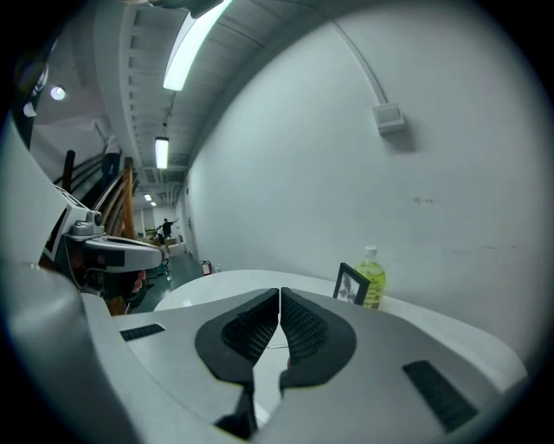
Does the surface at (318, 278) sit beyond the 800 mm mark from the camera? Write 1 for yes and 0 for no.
0
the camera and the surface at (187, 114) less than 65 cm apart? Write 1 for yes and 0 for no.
0
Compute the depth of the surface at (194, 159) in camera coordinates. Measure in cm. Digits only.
212
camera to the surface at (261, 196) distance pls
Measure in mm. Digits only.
783
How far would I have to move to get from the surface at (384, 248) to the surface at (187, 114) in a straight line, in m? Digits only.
2.55
